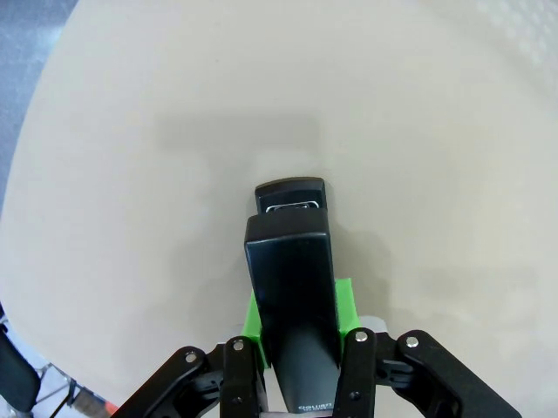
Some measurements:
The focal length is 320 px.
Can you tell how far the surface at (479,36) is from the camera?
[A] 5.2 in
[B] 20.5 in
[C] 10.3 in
[A]
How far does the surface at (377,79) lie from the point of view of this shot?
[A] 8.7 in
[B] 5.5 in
[B]
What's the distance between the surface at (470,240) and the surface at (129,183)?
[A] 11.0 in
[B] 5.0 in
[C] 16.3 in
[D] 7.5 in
[D]
